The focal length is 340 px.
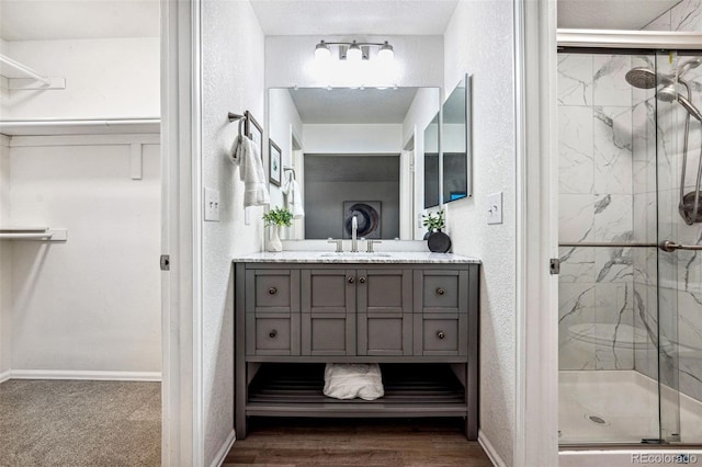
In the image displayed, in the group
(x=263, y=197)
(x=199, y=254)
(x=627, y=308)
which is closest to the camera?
(x=199, y=254)

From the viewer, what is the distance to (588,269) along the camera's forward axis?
2.13m

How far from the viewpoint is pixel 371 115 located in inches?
94.9

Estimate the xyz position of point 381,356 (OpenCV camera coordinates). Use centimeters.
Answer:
(15, 61, 169)

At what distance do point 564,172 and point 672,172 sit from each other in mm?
516

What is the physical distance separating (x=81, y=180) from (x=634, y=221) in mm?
3613

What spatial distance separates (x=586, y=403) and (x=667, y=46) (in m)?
1.92

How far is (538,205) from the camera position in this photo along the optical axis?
4.08 feet

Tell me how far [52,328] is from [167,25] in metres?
2.34

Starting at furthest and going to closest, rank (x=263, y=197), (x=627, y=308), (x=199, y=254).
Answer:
(x=627, y=308)
(x=263, y=197)
(x=199, y=254)

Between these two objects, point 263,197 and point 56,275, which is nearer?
point 263,197

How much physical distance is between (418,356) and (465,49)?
1700 mm

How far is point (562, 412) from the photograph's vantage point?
5.86ft

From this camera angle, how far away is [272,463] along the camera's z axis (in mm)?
1502

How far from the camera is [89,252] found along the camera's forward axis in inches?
94.6

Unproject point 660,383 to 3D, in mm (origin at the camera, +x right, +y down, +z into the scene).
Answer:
(1695, 819, 1879)

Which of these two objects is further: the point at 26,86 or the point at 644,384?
the point at 26,86

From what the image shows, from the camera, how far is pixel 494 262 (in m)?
1.53

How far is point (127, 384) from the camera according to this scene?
92.2 inches

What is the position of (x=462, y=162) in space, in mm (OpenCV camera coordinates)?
(631, -401, 1946)

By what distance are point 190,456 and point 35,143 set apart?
2.41m

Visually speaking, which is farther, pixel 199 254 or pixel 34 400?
pixel 34 400

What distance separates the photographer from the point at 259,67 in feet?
7.48
